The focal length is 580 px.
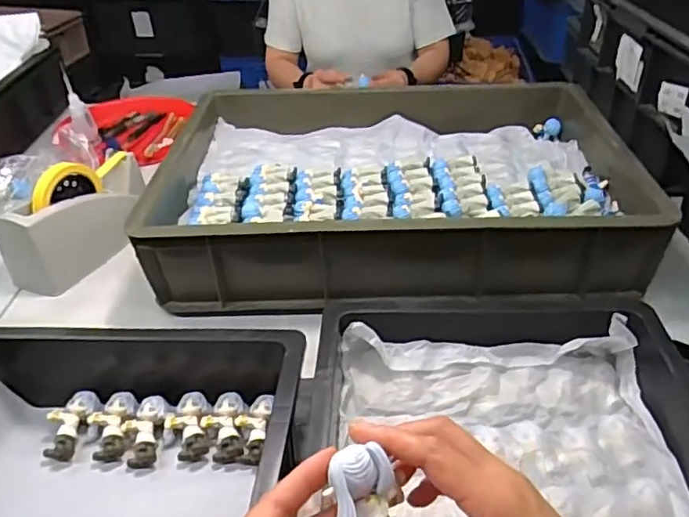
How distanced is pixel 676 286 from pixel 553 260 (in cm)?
16.7

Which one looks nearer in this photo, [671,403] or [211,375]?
[671,403]

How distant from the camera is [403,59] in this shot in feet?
3.983

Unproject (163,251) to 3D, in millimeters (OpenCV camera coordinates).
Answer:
(-191, -7, 632)

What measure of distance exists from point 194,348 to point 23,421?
0.156 m

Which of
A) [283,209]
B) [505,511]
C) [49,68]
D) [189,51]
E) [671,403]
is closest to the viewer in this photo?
[505,511]

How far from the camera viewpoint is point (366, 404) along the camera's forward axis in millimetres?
523

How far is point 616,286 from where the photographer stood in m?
0.633

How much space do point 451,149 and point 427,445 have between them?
609 mm

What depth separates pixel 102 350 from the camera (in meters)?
0.593

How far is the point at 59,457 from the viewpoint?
510 mm

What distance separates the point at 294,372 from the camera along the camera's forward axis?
18.90 inches

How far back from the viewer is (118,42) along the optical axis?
2130 mm

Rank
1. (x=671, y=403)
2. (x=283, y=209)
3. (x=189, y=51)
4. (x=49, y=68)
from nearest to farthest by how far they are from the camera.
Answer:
(x=671, y=403), (x=283, y=209), (x=49, y=68), (x=189, y=51)

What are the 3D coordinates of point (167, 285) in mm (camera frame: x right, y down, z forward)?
(-192, 29, 649)

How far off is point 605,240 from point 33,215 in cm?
61.5

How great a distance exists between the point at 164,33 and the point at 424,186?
1.710m

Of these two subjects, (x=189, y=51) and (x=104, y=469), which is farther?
(x=189, y=51)

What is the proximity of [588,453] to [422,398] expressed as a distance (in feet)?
0.476

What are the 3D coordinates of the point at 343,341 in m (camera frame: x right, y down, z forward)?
(-0.001, 0.077, 0.542)

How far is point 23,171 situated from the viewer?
0.872 m

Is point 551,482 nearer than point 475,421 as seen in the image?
Yes

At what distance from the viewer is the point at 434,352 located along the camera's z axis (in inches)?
21.19
